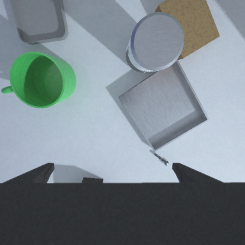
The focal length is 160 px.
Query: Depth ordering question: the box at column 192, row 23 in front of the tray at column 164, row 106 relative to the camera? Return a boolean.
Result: True
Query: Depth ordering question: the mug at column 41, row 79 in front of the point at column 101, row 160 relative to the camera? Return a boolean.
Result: True
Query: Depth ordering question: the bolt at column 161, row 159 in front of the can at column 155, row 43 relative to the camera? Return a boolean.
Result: False
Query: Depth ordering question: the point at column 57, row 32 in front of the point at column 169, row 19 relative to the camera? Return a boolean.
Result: False
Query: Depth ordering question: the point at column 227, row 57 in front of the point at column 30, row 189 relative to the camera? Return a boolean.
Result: False
